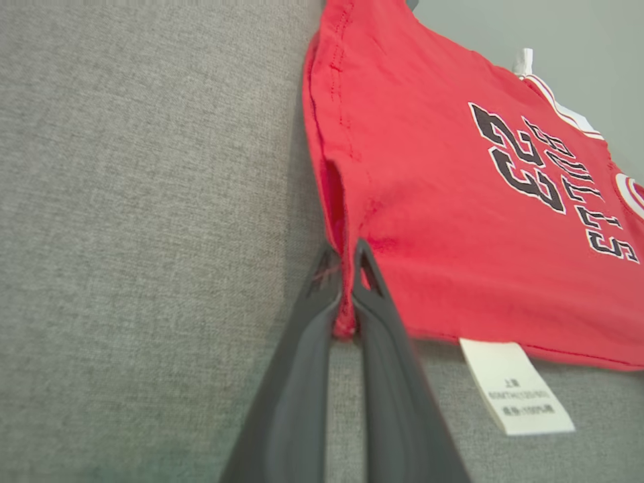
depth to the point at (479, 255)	16 centimetres
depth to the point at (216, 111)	14 centimetres
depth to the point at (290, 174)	15 centimetres
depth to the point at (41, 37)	12 centimetres
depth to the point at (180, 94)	14 centimetres
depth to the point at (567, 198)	26 centimetres
